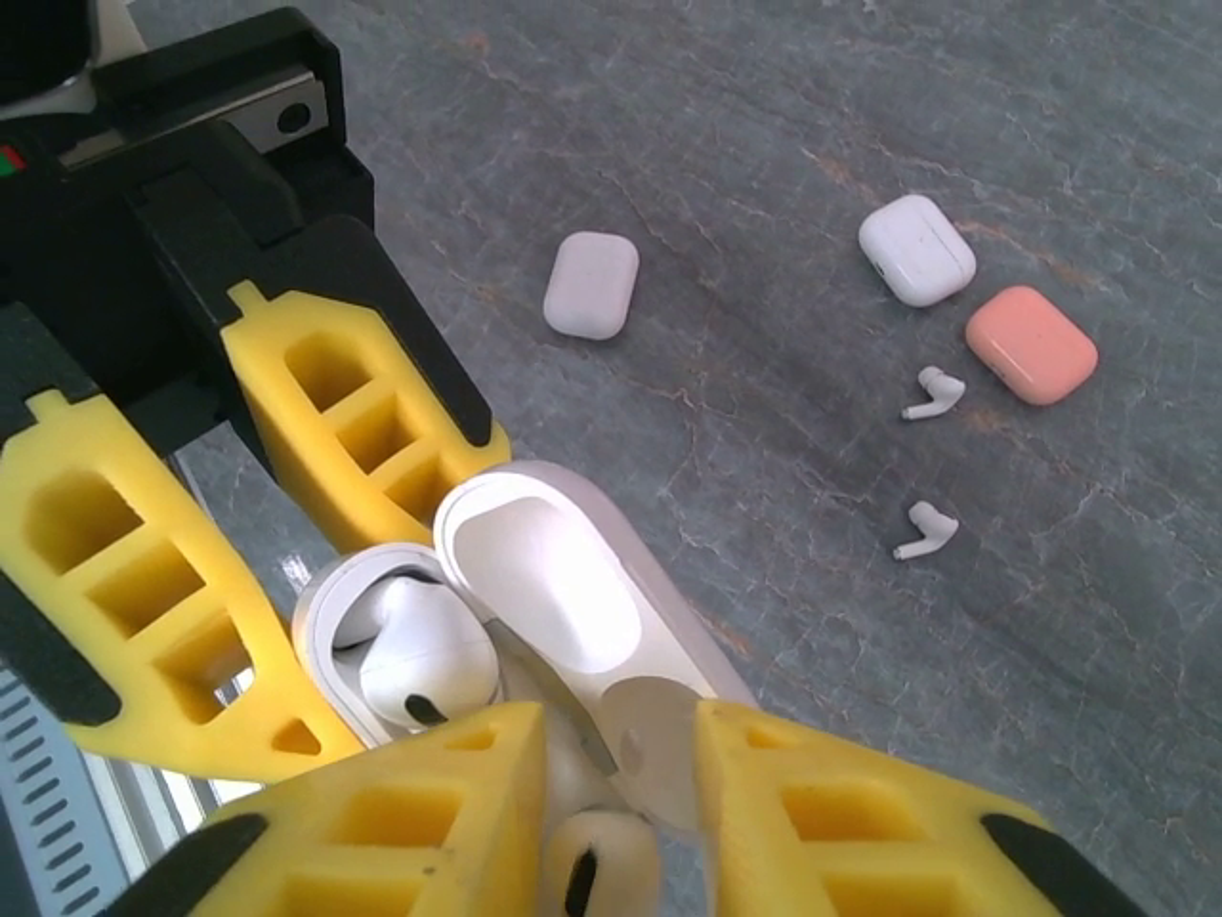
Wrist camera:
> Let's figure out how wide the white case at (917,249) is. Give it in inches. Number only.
1.7
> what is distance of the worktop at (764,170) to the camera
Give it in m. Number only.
0.429
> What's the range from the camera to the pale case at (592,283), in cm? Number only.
39.3
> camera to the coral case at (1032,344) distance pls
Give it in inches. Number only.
14.4
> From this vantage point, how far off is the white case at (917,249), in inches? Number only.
15.2
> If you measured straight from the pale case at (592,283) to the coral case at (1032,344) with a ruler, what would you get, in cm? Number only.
22.2
